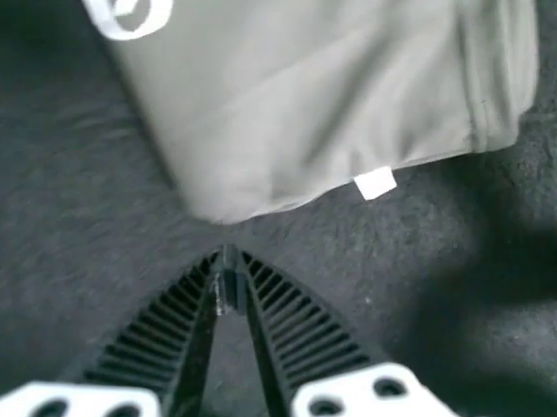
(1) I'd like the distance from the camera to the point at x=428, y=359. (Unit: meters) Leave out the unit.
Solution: 0.244
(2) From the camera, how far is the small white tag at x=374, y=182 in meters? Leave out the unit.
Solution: 0.222
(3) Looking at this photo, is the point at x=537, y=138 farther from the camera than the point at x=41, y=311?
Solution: No.
